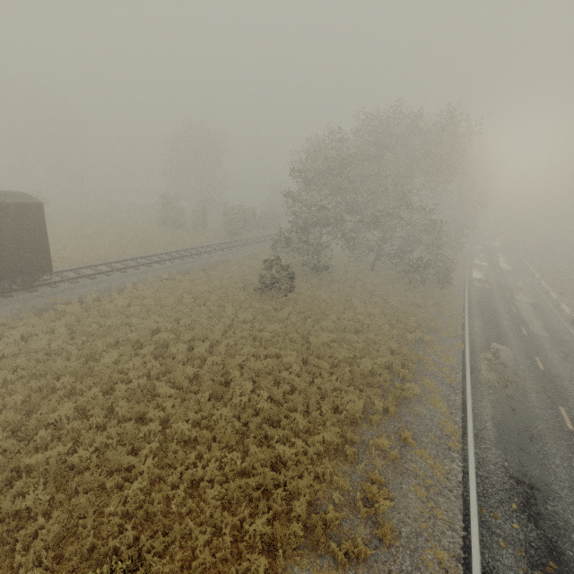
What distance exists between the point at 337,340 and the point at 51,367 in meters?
12.7

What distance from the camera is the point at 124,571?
4.74m

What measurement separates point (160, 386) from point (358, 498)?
7696 mm

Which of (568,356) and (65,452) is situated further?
(568,356)

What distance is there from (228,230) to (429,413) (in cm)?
2916

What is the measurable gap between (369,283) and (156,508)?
23684mm

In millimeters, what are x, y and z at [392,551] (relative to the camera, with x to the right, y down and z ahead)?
(2572, 6446, 7004)

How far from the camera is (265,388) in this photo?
38.0 ft

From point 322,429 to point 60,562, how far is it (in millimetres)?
7412

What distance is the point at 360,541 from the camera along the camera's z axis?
7.05 meters

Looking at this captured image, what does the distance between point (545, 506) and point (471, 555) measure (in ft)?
10.9

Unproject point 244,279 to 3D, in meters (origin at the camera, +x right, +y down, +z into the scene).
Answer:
(-3.26, -0.58, 21.94)

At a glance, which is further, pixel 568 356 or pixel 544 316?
pixel 544 316

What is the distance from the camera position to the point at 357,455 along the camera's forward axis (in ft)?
31.0

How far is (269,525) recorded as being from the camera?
6730 millimetres

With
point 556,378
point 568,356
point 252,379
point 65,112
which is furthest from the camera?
point 65,112

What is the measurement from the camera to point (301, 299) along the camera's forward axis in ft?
68.2

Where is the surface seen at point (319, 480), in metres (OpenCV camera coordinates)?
(0.98, 5.77, 8.57)

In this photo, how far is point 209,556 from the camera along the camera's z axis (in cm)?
636

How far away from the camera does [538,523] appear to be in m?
7.88

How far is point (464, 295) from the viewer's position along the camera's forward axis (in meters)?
27.4

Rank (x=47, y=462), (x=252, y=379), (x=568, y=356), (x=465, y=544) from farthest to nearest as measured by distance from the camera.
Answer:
(x=568, y=356) → (x=252, y=379) → (x=47, y=462) → (x=465, y=544)

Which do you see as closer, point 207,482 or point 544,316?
point 207,482
